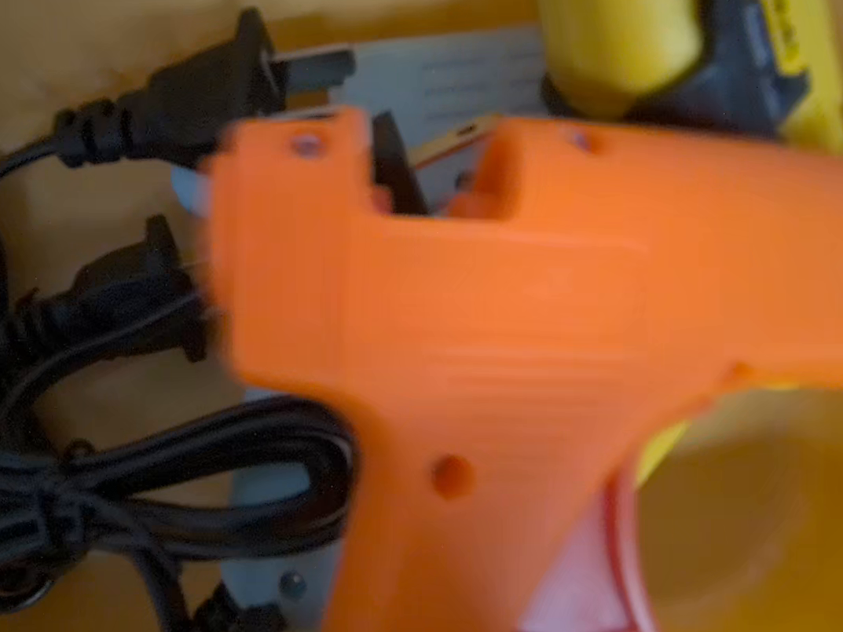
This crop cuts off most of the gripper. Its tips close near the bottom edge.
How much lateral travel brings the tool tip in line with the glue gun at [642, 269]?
1.4 inches to the right, approximately.
